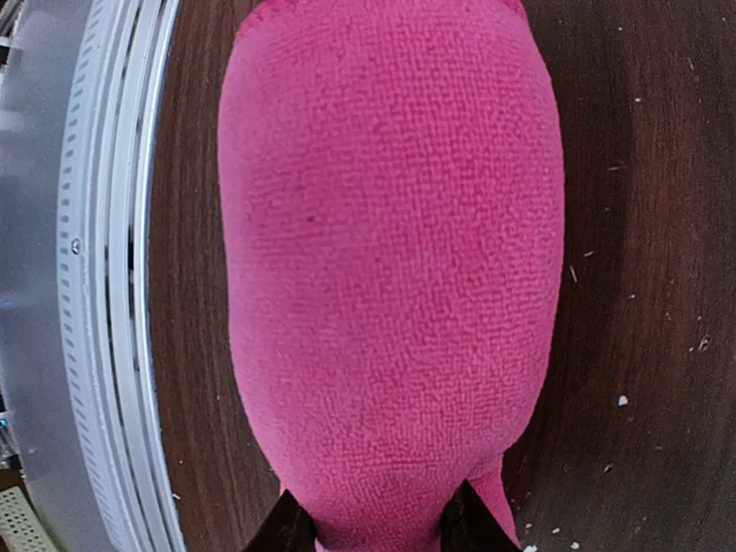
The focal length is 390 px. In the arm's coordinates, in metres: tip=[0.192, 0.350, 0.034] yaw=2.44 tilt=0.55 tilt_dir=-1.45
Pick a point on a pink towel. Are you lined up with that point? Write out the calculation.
Pink towel: pixel (392, 148)
Spot straight below the gripper: (380, 482)
Gap right in the image ~ 0.018 m
Gap up in the image ~ 0.074 m
Image right, in the arm's axes = (cos(yaw), sin(yaw)) = (cos(2.44), sin(2.44)) = (-0.764, 0.645)
Image up, in the arm's axes = (-sin(yaw), cos(yaw)) = (-0.645, -0.764)
Move = gap right * image right + gap up * image up = 0.018 * (-0.764, 0.645) + 0.074 * (-0.645, -0.764) = (-0.061, -0.045) m
Target = tip + move = (0.192, 0.350) + (-0.061, -0.045) = (0.131, 0.305) m
Distance to move = sqrt((-0.061)**2 + (-0.045)**2) = 0.076 m
Lined up (within 0.02 m)? 0.076 >= 0.02, so no
